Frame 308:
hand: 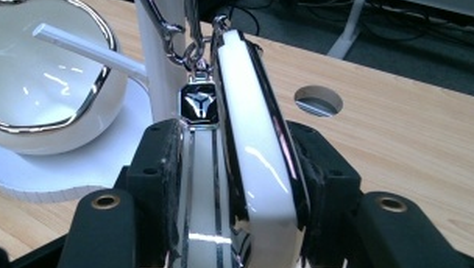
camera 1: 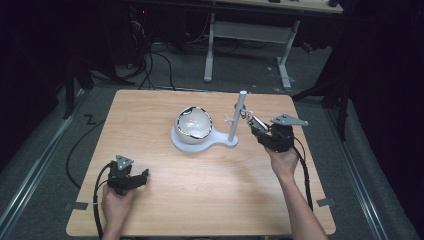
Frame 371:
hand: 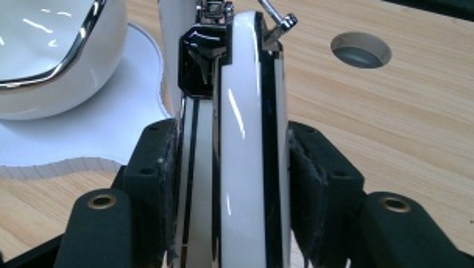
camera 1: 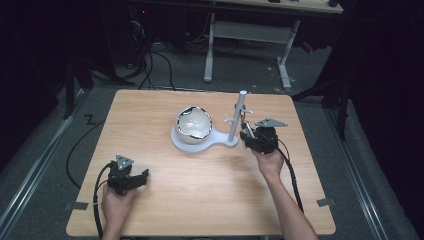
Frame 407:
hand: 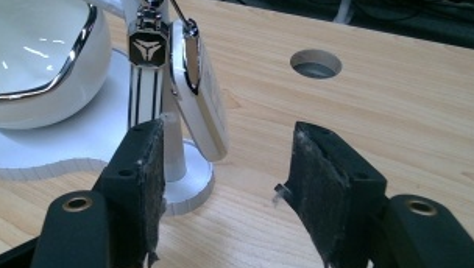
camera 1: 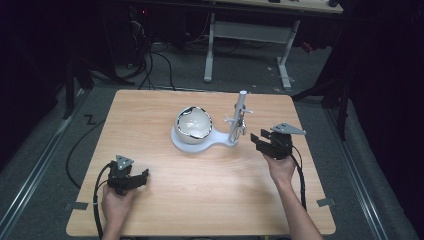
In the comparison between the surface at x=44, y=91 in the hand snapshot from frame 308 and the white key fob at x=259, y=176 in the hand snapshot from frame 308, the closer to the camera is the white key fob at x=259, y=176 in the hand snapshot from frame 308.
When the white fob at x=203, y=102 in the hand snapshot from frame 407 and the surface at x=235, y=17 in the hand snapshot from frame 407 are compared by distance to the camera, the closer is the white fob at x=203, y=102 in the hand snapshot from frame 407.
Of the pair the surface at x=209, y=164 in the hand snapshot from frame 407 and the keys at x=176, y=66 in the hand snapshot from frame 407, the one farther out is the surface at x=209, y=164 in the hand snapshot from frame 407.
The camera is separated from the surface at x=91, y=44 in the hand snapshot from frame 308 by six inches.
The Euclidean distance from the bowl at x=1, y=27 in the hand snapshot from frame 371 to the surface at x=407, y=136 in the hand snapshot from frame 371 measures twelve inches.
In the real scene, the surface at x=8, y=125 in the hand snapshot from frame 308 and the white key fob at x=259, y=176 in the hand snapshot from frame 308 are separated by nine inches, point to point.
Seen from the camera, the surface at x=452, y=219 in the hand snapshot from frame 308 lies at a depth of eleven inches.
